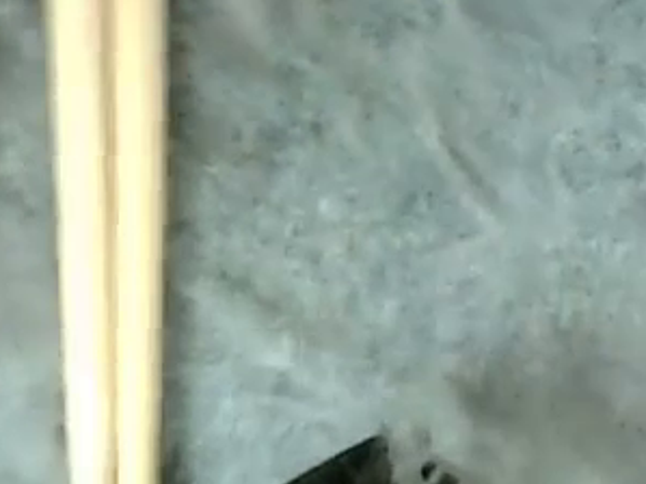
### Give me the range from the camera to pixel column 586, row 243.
Estimated at 5.0 in.

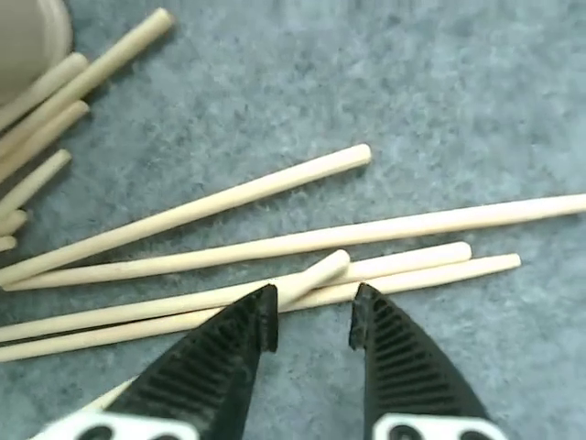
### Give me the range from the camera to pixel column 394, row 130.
Estimated at 4.7 in.

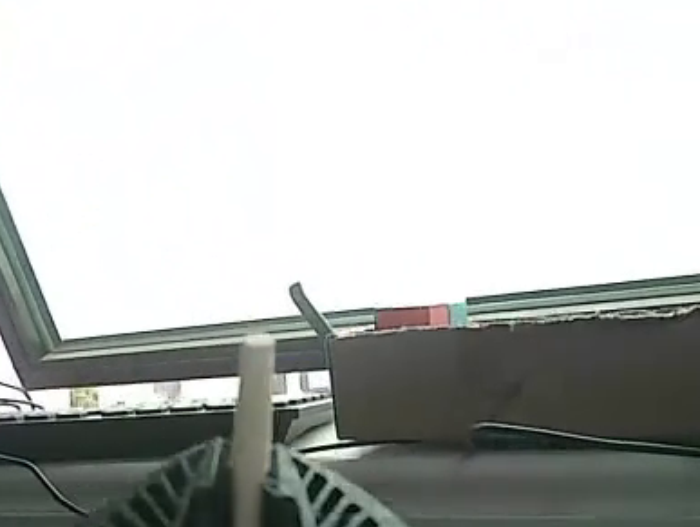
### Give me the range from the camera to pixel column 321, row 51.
Estimated at 30.3 in.

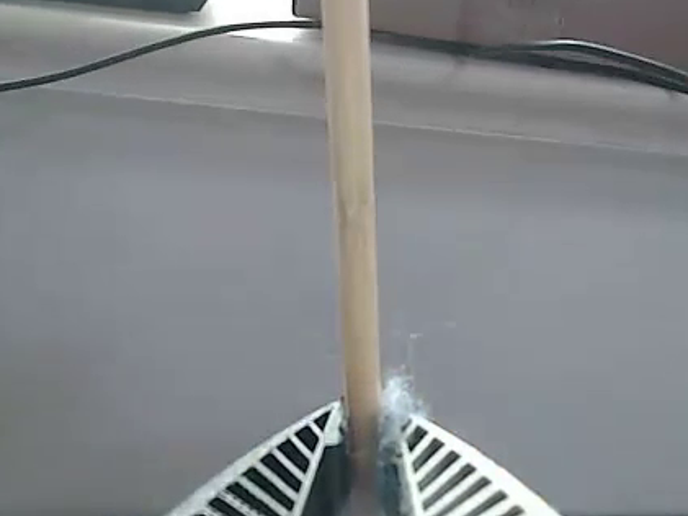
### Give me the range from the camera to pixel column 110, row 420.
Estimated at 14.8 in.

